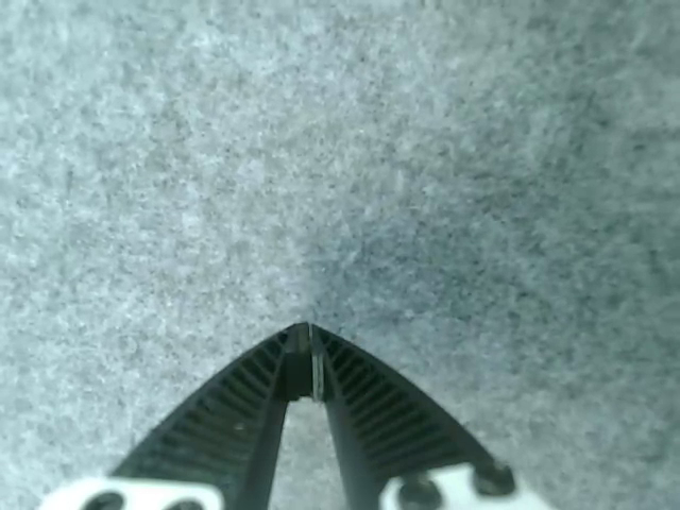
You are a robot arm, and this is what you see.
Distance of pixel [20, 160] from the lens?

Close to 12.7 centimeters.

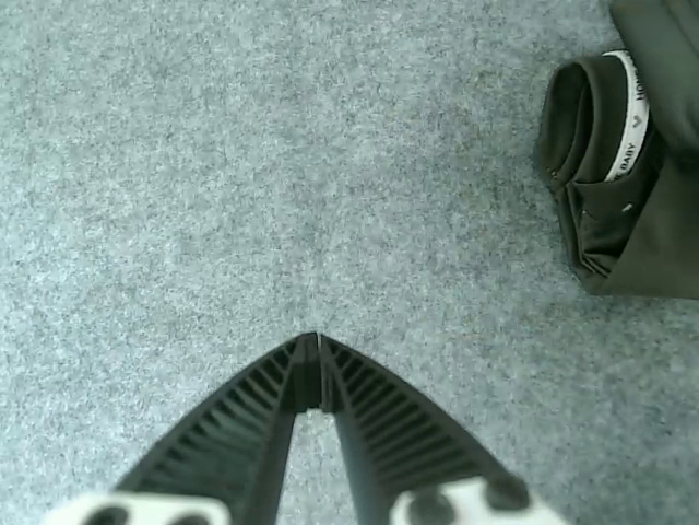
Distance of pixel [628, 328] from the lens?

Close to 23.9 centimeters.

